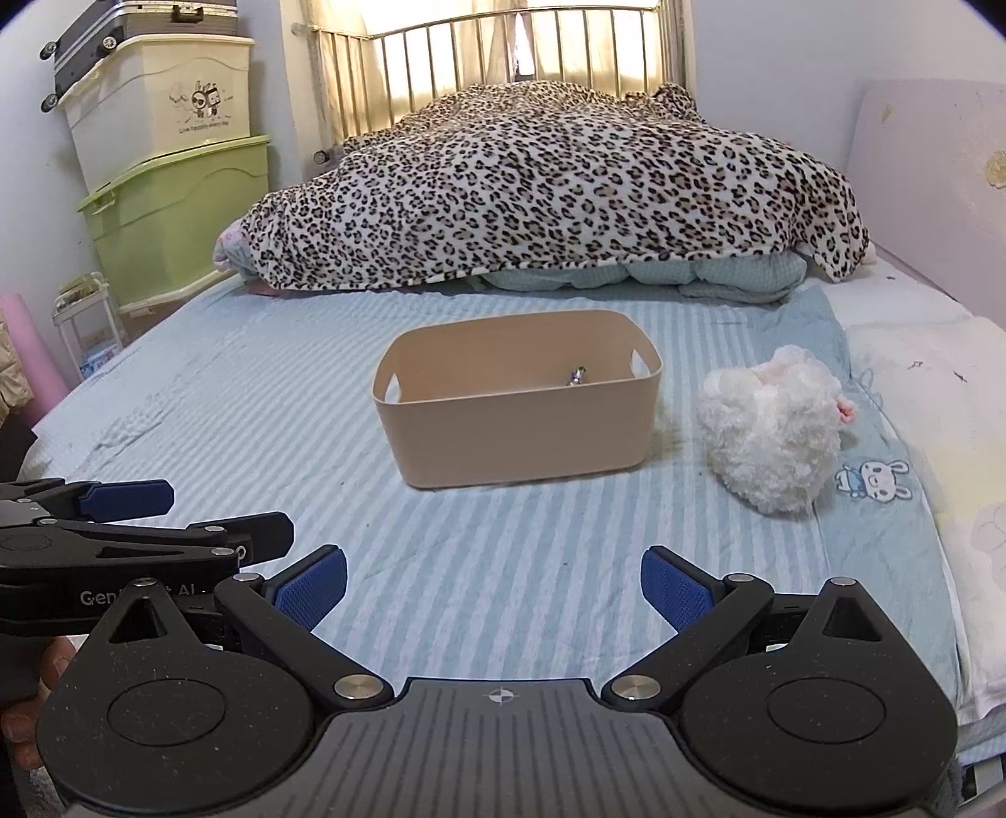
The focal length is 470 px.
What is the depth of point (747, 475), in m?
0.401
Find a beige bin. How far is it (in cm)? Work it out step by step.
Position in the image: (516, 403)
Opposite edges: (378, 412), (659, 384)
Size in pixels = √((659 − 378)² + (412 − 384)²) = 282 px
Physical size ≈ 26.6 cm
Depth = focal length × physical size ÷ size in pixels = 470 × 26.6 ÷ 282 = 44.3 cm
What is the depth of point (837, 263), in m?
0.704
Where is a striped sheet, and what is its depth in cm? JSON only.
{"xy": [264, 403], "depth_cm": 65.8}
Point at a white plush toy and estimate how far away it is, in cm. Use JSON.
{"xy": [771, 428], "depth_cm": 39.0}
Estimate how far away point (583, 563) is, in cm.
40.1
